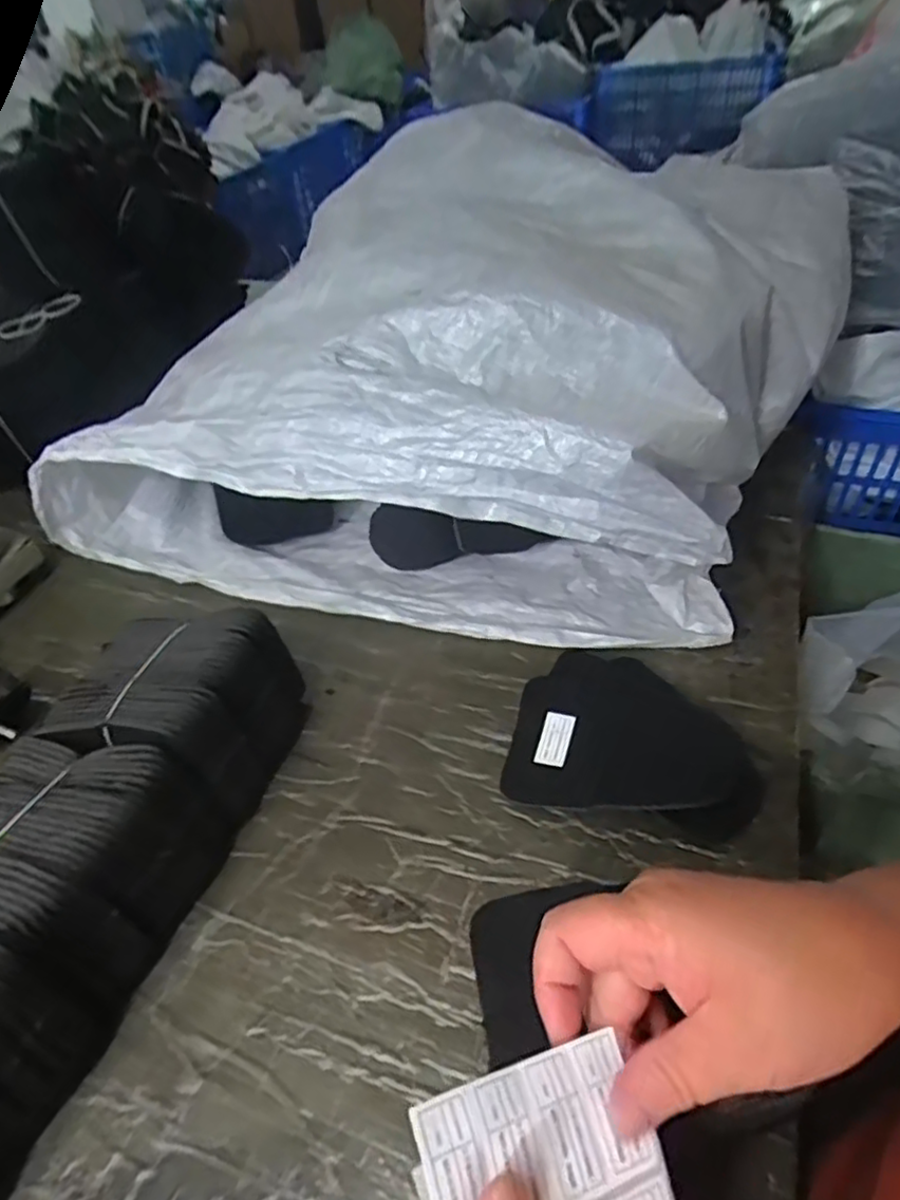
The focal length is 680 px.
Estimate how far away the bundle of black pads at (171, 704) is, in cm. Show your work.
Opposite edges: (99, 655), (294, 744)
Physical size: about 15.8 cm
Size in pixels = sqrt((294 - 99)^2 + (744 - 655)^2) = 214 px
Distance = focal length * physical size / size in pixels = 680 * 15.8 / 214 = 50.2 cm
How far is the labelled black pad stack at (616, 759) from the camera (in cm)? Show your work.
Opposite edges: (513, 732), (763, 785)
Physical size: about 18.2 cm
Size in pixels = sqrt((763 - 513)^2 + (785 - 732)^2) = 256 px
Distance = focal length * physical size / size in pixels = 680 * 18.2 / 256 = 48.3 cm
